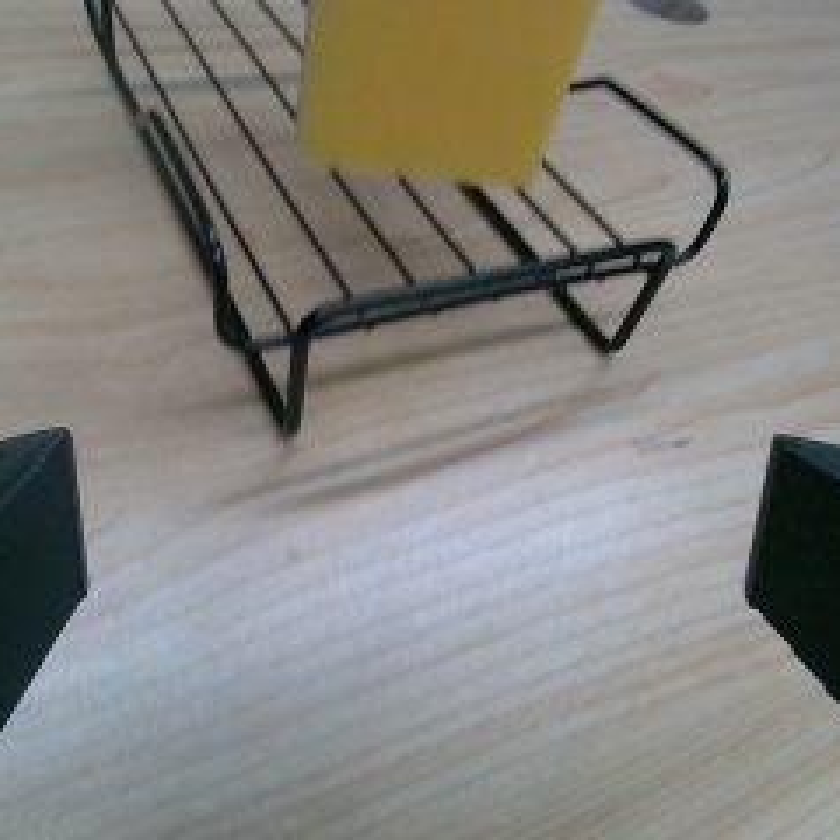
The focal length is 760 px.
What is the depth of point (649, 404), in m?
0.225
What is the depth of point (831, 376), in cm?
24.4
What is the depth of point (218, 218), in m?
0.250
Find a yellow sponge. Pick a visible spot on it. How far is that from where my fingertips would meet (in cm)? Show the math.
Where the fingertips would meet: at (404, 471), depth ≈ 11.4 cm
Yellow sponge: at (435, 75), depth ≈ 19.3 cm
Ahead = object depth − fingertip depth = 19.3 − 11.4 = 7.9 cm
Right of the fingertips ≈ 1.5 cm
Down from the fingertips ≈ -9.5 cm
Straight-line distance = √(ahead² + right² + down²) = √(7.9² + 1.5² + (-9.5)²) = 12.4 cm
